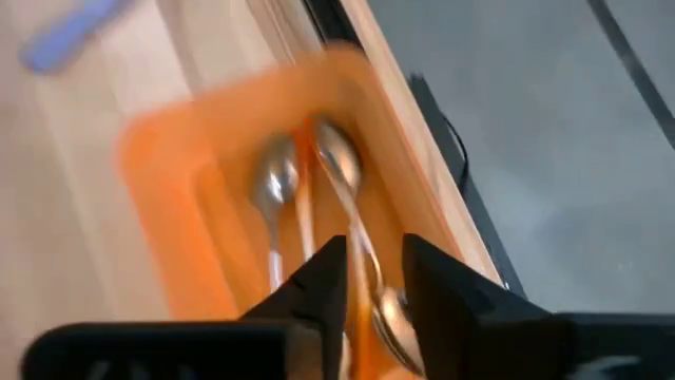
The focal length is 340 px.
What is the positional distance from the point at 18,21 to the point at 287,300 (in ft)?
0.936

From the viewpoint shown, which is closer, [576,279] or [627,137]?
[576,279]

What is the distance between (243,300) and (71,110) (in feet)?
0.533

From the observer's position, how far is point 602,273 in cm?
79.3

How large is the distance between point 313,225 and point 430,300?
13.6 cm

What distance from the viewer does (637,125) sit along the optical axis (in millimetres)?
877

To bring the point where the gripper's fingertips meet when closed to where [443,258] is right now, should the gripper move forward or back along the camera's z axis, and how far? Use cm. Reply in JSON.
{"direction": "back", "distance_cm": 2.3}

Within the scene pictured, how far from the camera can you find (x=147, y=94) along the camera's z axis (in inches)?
8.70

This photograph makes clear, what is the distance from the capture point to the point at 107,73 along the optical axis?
0.221 meters

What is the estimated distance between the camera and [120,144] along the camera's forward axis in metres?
0.213

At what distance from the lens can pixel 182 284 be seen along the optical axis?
204 mm

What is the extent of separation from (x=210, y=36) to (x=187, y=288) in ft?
0.545

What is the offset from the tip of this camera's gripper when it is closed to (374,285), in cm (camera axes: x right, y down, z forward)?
(0.8, 3.9, 9.8)

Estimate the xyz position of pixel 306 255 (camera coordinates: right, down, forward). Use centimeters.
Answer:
(-2.2, 3.8, 20.0)

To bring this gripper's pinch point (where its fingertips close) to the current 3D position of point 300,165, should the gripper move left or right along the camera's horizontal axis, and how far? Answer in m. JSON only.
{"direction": "left", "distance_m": 0.037}

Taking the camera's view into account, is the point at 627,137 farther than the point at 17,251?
Yes

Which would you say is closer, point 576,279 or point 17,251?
point 17,251

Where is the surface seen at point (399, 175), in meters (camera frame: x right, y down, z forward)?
(0.033, -0.008, 0.204)

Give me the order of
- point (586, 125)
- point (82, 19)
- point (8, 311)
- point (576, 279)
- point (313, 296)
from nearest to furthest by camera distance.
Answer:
point (313, 296)
point (8, 311)
point (82, 19)
point (576, 279)
point (586, 125)

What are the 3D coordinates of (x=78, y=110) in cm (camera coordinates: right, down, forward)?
(-16.9, -5.1, 21.5)

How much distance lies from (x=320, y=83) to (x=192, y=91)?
0.096 metres

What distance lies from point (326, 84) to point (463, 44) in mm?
801

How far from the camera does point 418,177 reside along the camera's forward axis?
0.591ft

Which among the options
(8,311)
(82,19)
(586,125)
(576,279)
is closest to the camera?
(8,311)

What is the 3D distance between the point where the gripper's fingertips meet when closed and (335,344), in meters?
0.040

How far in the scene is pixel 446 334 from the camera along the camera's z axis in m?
0.070

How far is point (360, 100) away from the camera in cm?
19.9
